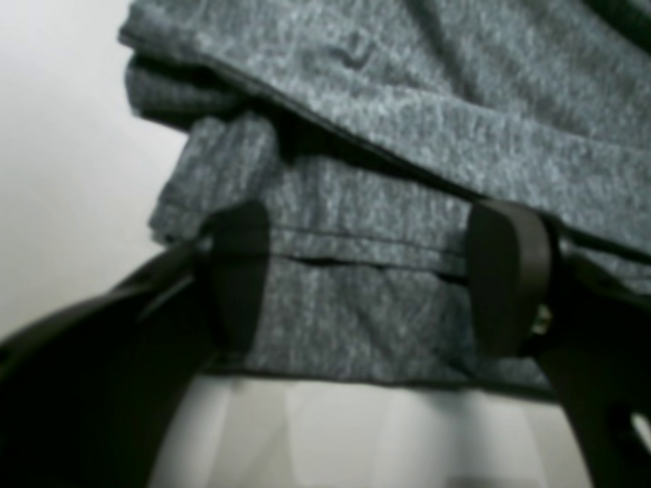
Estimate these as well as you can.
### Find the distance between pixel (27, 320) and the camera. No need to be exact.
5 inches.

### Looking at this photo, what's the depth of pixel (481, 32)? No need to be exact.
6 inches.

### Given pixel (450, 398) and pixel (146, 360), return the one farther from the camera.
Pixel (450, 398).

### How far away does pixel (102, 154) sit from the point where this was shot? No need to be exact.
5 inches.

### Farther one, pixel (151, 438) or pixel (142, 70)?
Pixel (142, 70).

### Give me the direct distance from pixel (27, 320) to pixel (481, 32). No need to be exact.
8 inches.

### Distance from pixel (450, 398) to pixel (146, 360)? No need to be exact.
4 inches.

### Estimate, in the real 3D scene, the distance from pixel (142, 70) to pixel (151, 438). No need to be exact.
4 inches.

